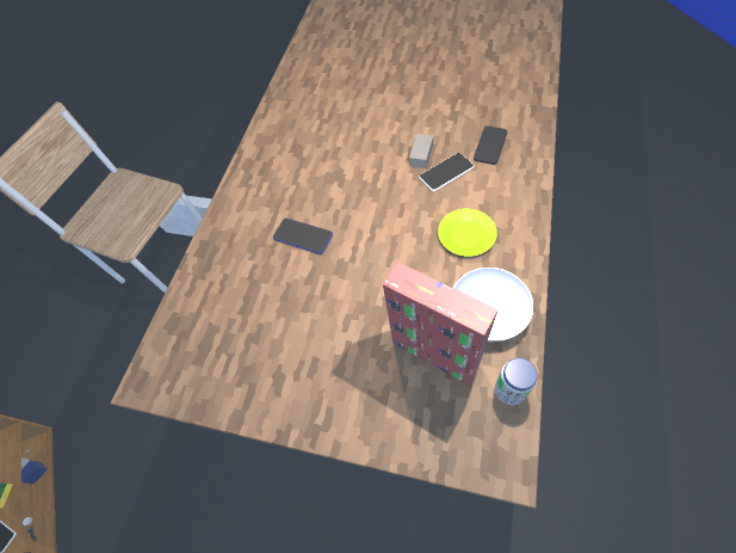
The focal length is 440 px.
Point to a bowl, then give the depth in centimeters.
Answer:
[501, 297], 107.4 centimeters

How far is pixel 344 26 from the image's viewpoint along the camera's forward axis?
1.698m

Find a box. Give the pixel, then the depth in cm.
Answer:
[437, 321], 79.4 cm

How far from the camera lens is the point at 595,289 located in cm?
207.0

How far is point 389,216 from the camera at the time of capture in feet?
4.060

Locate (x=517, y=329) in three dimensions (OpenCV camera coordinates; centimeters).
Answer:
(34.0, 12.0, 101.0)

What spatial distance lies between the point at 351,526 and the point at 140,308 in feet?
4.892

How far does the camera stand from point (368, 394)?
1.003m

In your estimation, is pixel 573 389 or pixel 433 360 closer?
pixel 433 360

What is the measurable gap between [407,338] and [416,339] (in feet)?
0.112

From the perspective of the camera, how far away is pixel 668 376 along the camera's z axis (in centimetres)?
184.6

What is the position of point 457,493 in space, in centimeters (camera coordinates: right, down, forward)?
(34.9, 84.5, 172.4)

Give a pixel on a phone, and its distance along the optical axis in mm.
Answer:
[490, 145], 1313 mm

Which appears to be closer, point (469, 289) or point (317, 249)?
point (469, 289)

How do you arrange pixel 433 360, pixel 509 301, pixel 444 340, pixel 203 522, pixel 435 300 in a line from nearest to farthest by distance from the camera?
pixel 435 300 → pixel 444 340 → pixel 433 360 → pixel 509 301 → pixel 203 522

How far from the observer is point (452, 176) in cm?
127.2

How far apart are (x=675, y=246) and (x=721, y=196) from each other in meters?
0.416

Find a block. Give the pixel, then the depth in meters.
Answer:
[421,151], 1.294 meters

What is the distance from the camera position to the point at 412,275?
2.617 ft

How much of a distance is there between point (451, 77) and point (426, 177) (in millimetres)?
453

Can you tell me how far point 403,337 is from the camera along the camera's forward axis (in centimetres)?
97.2
